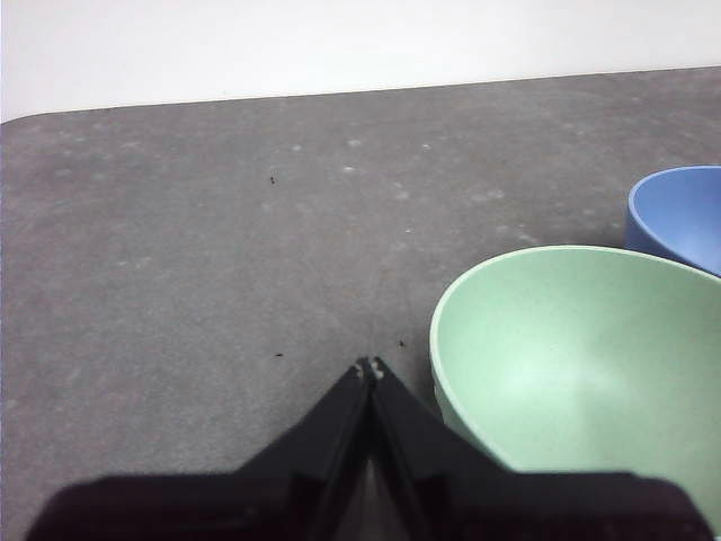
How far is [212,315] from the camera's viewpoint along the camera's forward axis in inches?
13.41

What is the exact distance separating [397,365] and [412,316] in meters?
0.046

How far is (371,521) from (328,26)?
2.140 ft

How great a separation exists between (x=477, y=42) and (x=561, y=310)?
23.36 inches

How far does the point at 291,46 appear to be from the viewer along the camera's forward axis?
70.7cm

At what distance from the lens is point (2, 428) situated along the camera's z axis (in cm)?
26.8

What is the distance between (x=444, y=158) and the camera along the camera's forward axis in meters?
0.547

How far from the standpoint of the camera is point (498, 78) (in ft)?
2.540

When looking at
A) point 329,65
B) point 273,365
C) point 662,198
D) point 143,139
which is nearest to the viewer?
point 273,365

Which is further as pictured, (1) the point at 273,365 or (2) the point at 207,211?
(2) the point at 207,211

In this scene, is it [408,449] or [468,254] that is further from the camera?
[468,254]

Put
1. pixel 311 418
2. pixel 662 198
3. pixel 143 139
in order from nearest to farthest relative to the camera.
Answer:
pixel 311 418, pixel 662 198, pixel 143 139

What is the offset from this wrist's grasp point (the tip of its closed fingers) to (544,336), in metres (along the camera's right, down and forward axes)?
(0.091, 0.007, 0.134)

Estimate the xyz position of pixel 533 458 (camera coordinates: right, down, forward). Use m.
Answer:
(0.076, 0.086, 0.237)

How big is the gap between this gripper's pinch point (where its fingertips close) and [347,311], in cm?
20.9

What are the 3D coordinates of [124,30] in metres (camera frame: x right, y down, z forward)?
(-0.317, -0.311, 0.665)

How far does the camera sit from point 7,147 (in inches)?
23.70

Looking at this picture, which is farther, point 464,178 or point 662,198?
point 464,178

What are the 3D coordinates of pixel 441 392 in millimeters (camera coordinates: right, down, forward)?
(27, 45, 190)

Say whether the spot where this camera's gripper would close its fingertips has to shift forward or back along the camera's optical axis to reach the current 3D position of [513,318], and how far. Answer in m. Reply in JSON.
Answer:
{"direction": "forward", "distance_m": 0.127}

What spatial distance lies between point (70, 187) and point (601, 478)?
0.562 metres

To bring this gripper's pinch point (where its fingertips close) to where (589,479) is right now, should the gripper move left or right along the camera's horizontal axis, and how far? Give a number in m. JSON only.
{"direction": "right", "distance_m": 0.024}

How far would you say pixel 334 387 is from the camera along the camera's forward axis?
0.367ft

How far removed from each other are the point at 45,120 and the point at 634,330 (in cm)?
73.6

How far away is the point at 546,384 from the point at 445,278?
12.3 centimetres

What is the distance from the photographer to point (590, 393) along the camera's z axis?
26.0 cm

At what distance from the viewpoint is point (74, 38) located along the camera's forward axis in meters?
0.661
